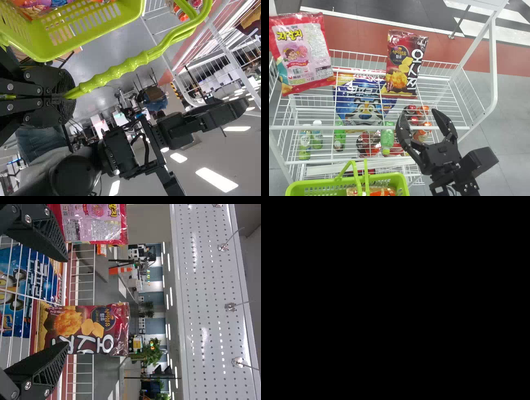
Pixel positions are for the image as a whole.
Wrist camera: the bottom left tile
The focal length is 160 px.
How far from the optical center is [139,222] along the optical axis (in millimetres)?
2010

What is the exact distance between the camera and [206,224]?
0.483 metres

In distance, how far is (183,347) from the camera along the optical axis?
42.9 cm

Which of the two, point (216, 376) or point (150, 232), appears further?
point (150, 232)

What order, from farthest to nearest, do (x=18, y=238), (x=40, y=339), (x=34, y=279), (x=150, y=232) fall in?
1. (x=150, y=232)
2. (x=34, y=279)
3. (x=40, y=339)
4. (x=18, y=238)

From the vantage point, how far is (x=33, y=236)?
11.2 centimetres

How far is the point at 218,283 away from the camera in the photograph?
1.483ft

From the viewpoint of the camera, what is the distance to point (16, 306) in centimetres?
42.1

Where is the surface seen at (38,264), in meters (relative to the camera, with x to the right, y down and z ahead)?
(-0.264, -0.103, 0.451)

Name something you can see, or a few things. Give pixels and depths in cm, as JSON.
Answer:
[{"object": "perforated white panel", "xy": [208, 302], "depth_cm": 44.5}, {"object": "dark red bag", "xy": [83, 328], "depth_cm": 39.8}]

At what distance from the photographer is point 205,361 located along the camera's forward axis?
422 millimetres

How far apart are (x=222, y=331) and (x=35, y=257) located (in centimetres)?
55.5

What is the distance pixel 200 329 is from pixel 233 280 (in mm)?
170

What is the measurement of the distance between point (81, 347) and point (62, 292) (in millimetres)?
191

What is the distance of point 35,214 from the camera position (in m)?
0.104

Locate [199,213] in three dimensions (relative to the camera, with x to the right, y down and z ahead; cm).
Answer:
(20.9, -27.0, 49.1)

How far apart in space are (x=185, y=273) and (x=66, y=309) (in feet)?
1.105

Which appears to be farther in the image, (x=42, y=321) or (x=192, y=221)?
(x=192, y=221)
